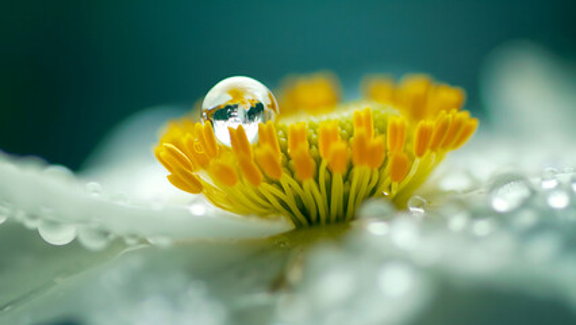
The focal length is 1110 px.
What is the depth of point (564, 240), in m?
0.042
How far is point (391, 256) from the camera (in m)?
0.042
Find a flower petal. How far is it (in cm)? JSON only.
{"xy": [42, 188], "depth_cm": 4.6}
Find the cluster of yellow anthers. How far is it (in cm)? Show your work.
Position in the image: (323, 150)
Edges: (169, 178), (477, 121)
Span in the image = √((477 − 169)² + (178 − 121)²) = 313 px
True span ≈ 1.5 cm
Distance = focal length × true span / span in the image = 1110 × 1.5 / 313 = 5.3 cm
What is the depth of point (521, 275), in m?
0.041
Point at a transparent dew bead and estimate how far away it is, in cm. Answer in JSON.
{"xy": [238, 107], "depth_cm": 5.4}
